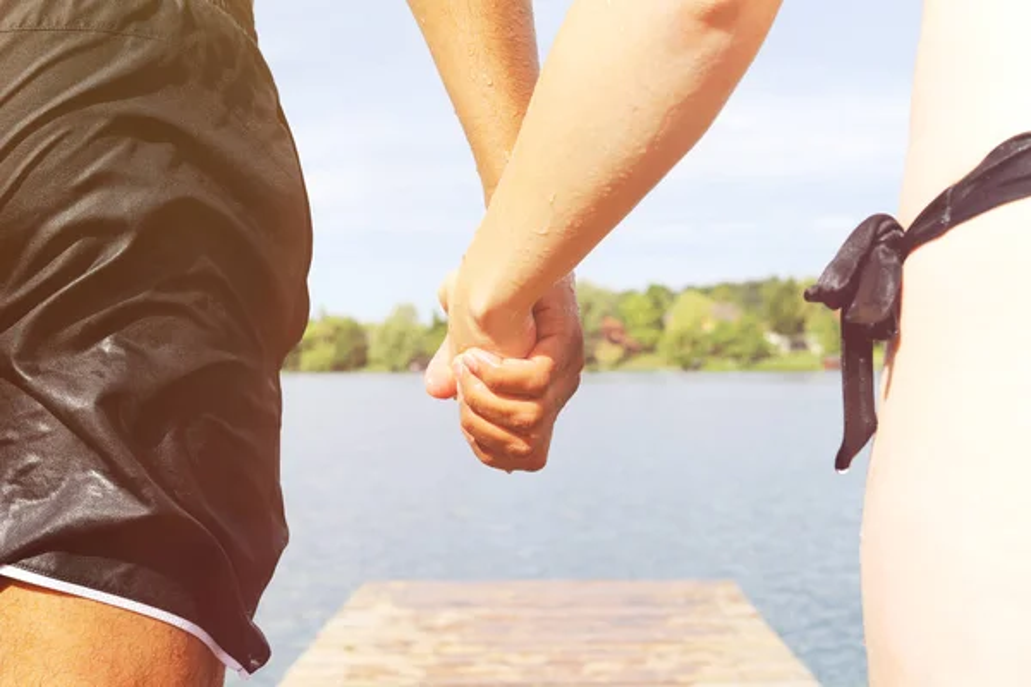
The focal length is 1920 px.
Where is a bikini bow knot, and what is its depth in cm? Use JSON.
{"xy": [863, 316], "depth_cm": 125.1}
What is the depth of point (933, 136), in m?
1.243
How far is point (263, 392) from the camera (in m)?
1.562
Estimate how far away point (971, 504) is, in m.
1.166
